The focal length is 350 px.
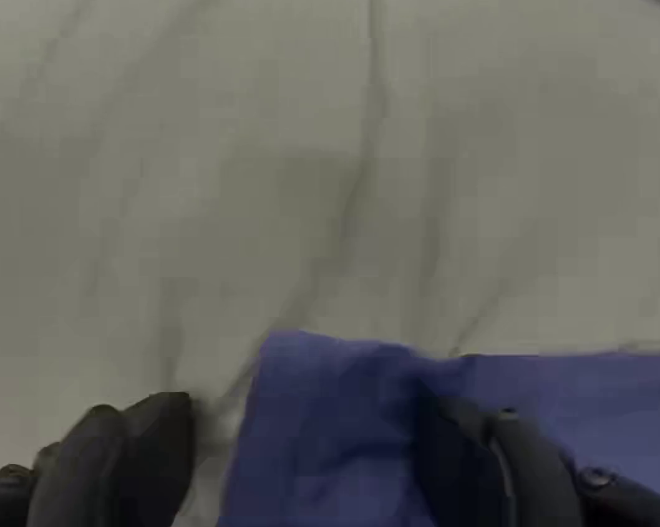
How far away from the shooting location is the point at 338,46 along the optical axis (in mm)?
148

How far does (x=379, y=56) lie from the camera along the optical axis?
0.146 metres

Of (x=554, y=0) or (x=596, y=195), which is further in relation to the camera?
(x=554, y=0)

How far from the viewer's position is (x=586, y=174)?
127 millimetres

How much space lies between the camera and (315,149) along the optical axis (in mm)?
126

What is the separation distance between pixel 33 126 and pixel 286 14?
0.148 meters

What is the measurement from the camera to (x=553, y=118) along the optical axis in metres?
0.138

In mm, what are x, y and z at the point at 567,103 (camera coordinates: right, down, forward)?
(124, -79, 144)

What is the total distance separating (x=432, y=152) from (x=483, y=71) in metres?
0.067

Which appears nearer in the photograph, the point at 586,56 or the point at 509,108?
the point at 509,108

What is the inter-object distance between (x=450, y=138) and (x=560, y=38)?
152mm

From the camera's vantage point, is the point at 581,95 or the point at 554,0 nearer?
the point at 581,95

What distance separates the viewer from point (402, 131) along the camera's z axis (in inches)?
5.09

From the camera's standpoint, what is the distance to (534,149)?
129 mm

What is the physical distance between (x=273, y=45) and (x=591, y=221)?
0.533ft

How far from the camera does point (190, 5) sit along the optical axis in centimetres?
16.5

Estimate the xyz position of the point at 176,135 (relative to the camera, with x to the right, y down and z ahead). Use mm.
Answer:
(-61, -51, 127)

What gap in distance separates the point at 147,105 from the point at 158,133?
0.020 meters

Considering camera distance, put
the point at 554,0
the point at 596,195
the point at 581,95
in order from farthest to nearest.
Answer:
the point at 554,0 → the point at 581,95 → the point at 596,195

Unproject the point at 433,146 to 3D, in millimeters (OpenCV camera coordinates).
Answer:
(40, -44, 127)

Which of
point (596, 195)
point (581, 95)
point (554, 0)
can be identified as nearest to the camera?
point (596, 195)

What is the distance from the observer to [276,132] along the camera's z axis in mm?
128

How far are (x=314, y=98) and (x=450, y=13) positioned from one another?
4.65 inches
